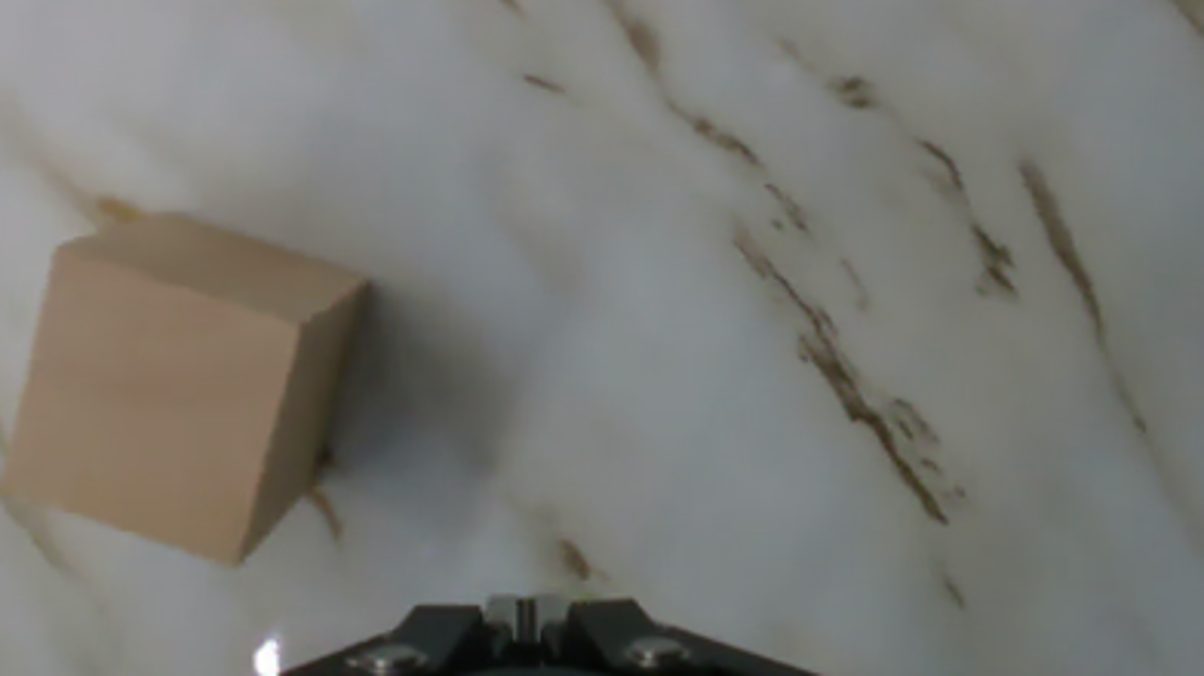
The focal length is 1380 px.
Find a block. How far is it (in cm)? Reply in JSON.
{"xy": [195, 324], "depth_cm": 29.4}
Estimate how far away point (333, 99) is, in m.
0.340
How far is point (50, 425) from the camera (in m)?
0.300
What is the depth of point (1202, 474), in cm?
32.8
